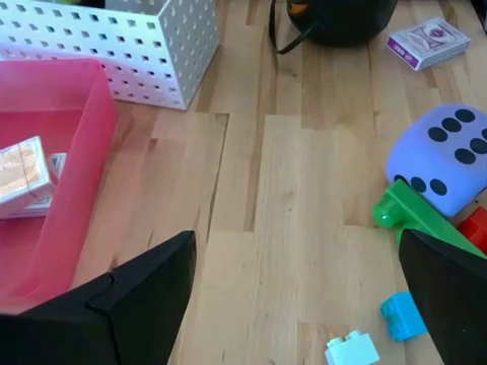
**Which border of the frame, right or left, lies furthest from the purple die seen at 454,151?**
left

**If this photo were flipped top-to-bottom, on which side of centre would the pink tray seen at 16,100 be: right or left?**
left

